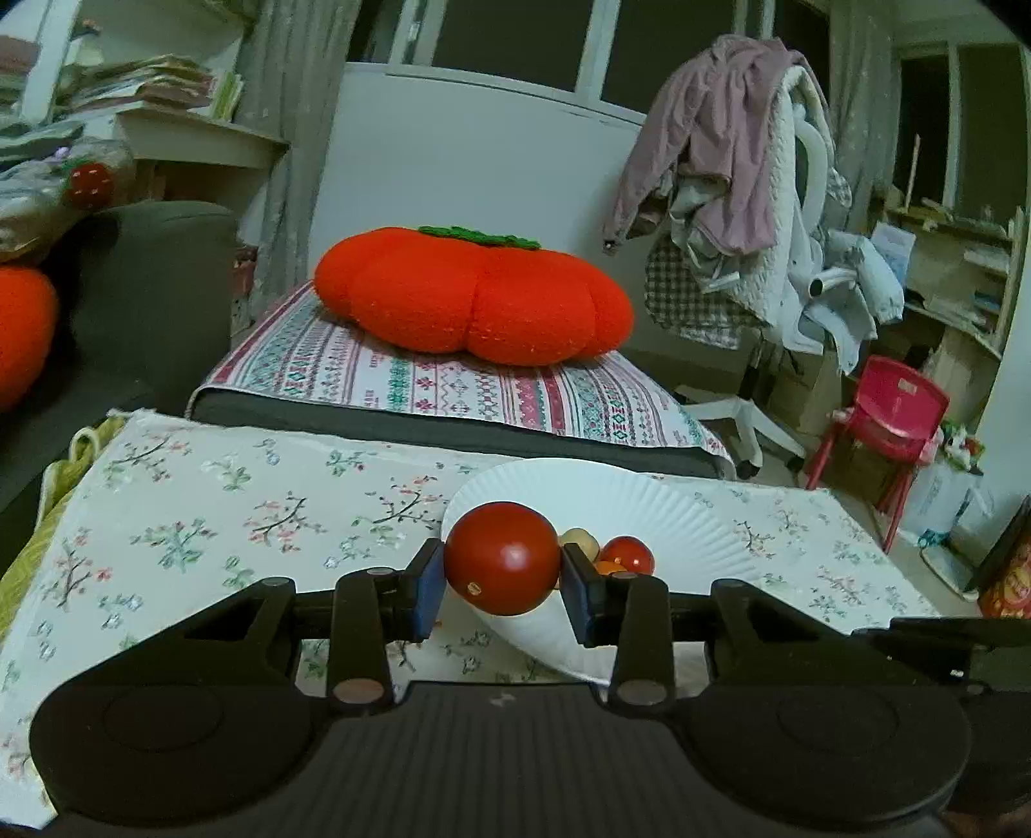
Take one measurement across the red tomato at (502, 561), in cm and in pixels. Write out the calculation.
Actual span ≈ 3.6 cm
Edges: (502, 501), (502, 615)
Span in the image = 615 - 501 = 114 px
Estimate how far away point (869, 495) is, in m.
1.303
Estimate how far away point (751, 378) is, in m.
1.407
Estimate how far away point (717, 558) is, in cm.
30.7
